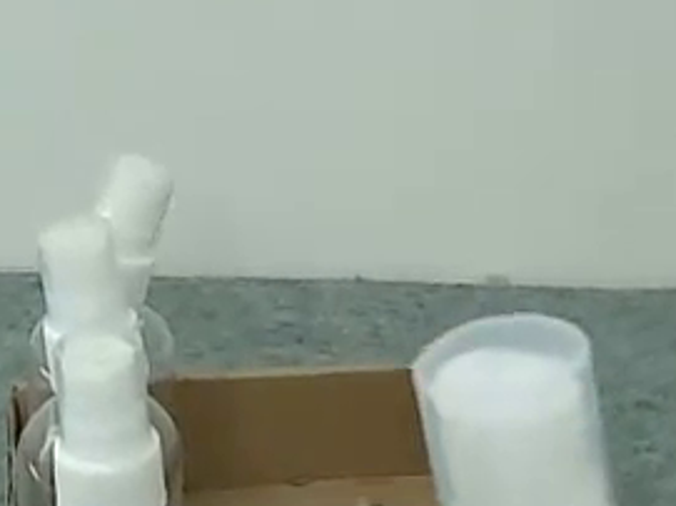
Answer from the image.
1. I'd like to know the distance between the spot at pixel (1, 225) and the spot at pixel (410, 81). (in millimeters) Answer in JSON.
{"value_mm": 196}
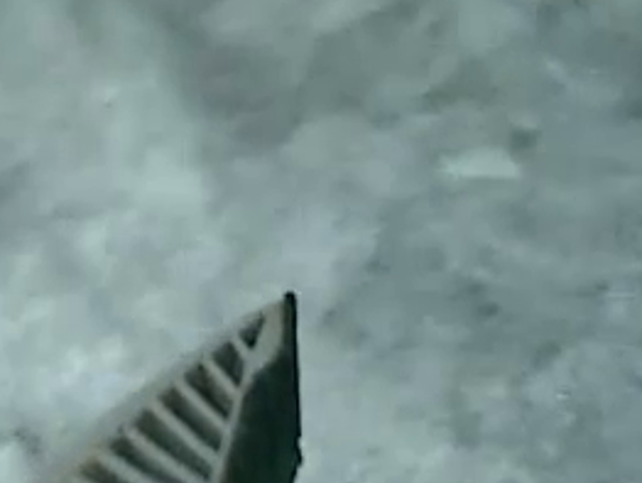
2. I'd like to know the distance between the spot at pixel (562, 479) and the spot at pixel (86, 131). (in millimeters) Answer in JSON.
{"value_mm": 102}
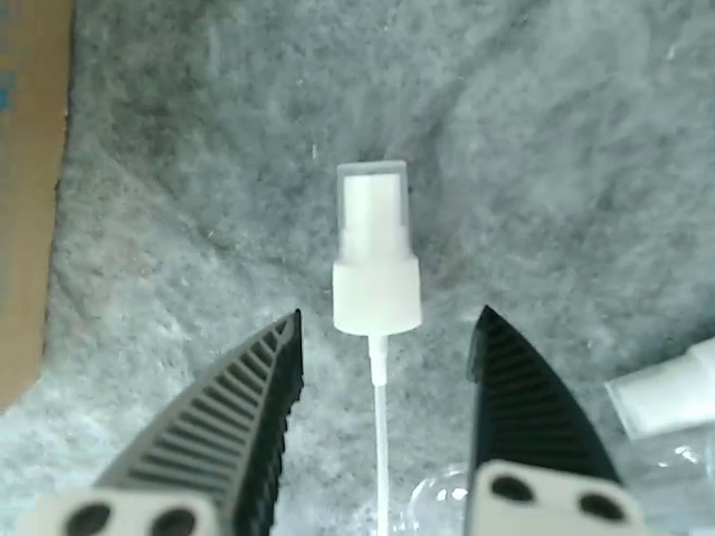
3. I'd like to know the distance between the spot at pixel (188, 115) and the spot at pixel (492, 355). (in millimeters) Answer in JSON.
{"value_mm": 108}
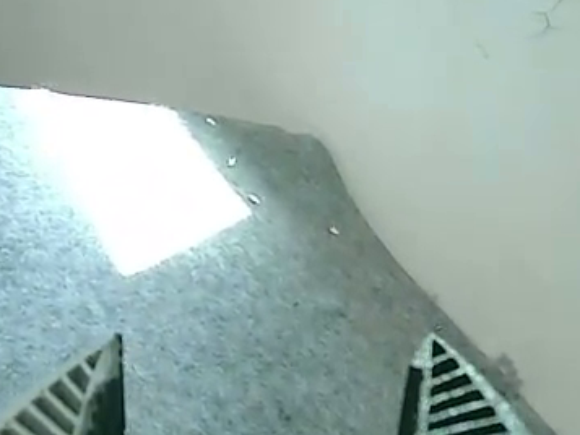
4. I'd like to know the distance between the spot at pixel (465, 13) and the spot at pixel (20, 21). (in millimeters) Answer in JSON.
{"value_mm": 766}
